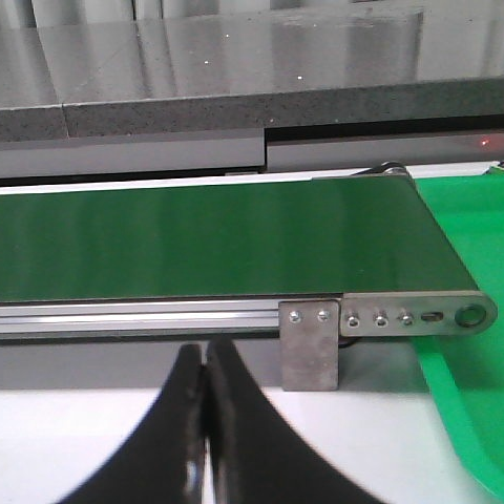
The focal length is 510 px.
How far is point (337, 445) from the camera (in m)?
0.283
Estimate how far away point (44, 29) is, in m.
0.989
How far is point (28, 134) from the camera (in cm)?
57.3
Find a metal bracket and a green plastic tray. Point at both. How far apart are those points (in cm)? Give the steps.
Metal bracket: pixel (308, 322), depth ≈ 28.9 cm
Green plastic tray: pixel (483, 377), depth ≈ 30.5 cm
Offset across the image ≈ 11.1 cm
Depth offset = 30.5 - 28.9 = 1.6 cm
Total distance = sqrt(offset across the image^2 + depth offset^2) = sqrt(11.1^2 + 1.6^2) = 11.2 cm
